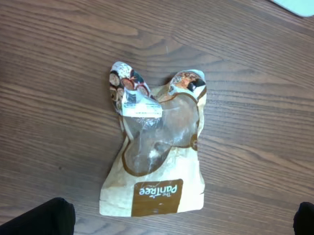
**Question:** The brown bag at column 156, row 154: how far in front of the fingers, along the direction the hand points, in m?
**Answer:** 0.195 m.

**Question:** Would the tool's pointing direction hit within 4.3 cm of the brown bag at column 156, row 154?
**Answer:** No.

